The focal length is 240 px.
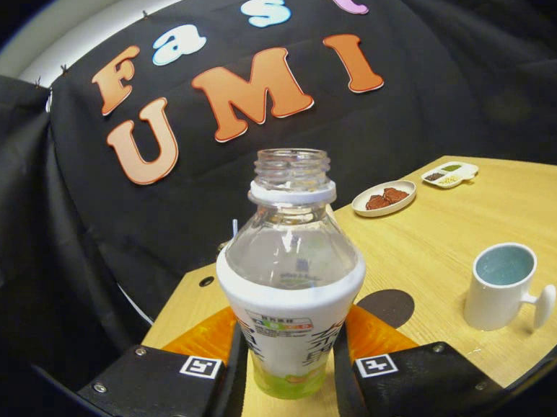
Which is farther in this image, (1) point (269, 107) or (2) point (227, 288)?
(1) point (269, 107)

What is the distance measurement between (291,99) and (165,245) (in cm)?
75.2

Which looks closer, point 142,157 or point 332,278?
point 332,278

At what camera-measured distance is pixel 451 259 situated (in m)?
0.316

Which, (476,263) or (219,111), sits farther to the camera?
(219,111)

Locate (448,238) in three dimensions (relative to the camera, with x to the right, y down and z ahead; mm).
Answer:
(327, 68, 370)

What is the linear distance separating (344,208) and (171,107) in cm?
72.1

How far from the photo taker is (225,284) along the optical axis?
8.3 centimetres

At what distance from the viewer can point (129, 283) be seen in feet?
2.707

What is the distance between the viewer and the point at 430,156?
806 mm

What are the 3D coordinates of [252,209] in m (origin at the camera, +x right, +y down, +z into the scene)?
(-0.089, 0.003, 0.797)

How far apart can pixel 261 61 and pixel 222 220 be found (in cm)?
66.6

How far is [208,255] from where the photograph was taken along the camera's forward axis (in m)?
0.824

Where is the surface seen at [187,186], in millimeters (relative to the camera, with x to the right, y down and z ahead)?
(-311, -86, 767)

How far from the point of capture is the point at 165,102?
2.300 ft

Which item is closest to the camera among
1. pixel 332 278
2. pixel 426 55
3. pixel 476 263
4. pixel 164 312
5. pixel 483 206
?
pixel 332 278

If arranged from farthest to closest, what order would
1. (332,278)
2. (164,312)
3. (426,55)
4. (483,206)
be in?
(426,55) → (164,312) → (483,206) → (332,278)

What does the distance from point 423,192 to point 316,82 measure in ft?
1.828

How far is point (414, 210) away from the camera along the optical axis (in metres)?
0.526

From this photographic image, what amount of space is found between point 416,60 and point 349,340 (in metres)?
1.173

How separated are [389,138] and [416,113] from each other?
202 mm

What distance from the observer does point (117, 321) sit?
661mm

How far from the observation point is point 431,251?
36.4cm
